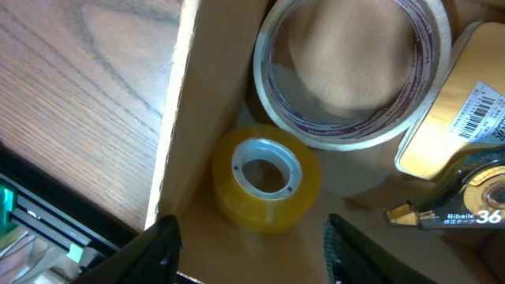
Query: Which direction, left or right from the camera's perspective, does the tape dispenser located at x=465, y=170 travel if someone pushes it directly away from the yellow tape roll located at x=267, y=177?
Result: Right.
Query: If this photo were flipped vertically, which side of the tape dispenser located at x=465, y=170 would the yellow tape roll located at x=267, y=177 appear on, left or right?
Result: Left.
